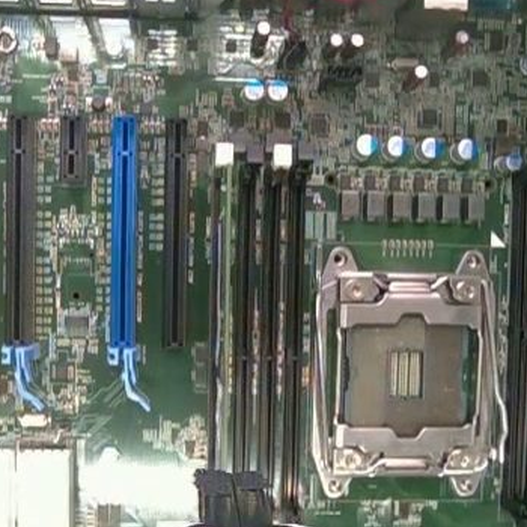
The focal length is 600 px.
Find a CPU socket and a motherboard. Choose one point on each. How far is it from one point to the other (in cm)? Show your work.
CPU socket: pixel (407, 392), depth: about 24.6 cm
Motherboard: pixel (295, 244), depth: about 24.3 cm
Difference in the image plane: about 7.7 cm
Depth difference = 24.6 - 24.3 = 0.3 cm
Total distance = sqrt(difference in the image plane^2 + depth difference^2) = sqrt(7.7^2 + 0.3^2) = 7.7 cm
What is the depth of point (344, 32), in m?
0.242
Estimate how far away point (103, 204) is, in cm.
24.1
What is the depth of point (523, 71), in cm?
24.6
